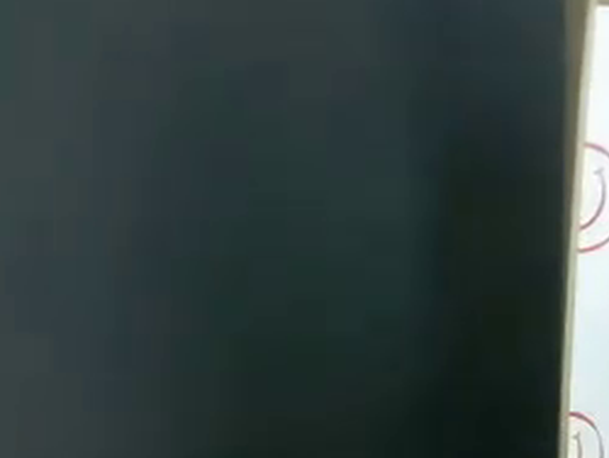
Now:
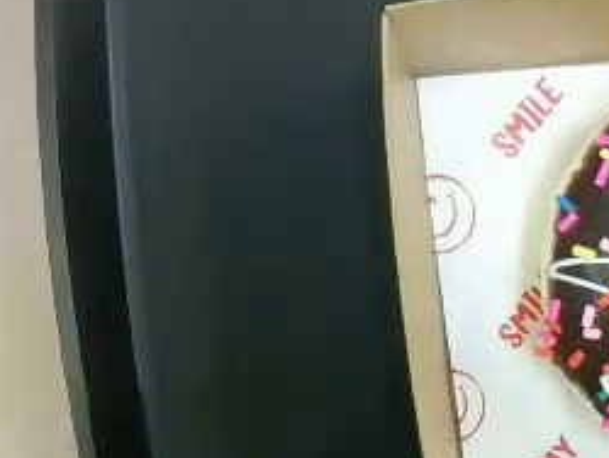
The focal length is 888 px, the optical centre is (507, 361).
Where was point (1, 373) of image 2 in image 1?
out of view
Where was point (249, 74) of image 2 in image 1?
out of view
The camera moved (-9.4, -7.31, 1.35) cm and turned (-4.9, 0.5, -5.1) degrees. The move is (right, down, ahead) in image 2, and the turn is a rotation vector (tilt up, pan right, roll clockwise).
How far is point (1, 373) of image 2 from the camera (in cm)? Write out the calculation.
Same point in image 1: out of view, so can't triangulate
Depth by eye ≈ 18.4 cm
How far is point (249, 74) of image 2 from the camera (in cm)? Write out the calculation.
Same point in image 1: out of view, so can't triangulate
Depth by eye ≈ 18.4 cm
